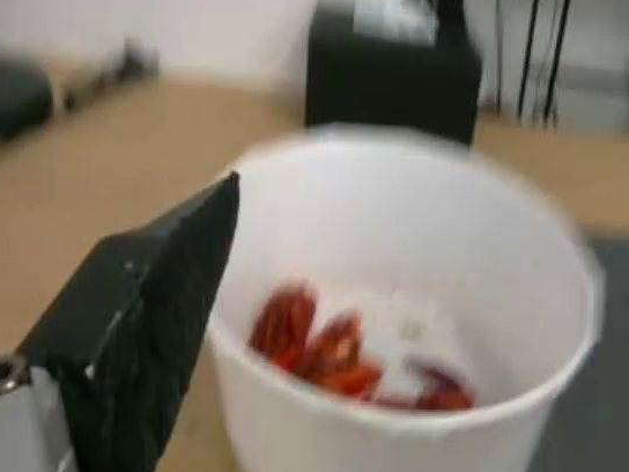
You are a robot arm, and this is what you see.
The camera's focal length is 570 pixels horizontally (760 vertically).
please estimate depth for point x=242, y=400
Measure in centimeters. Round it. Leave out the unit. 27
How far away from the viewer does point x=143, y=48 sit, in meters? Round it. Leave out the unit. 0.76
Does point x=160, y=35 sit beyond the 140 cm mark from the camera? no
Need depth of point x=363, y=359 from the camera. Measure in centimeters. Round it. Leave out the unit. 39
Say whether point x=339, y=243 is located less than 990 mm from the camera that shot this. yes
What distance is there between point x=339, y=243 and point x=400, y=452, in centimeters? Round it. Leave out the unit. 19
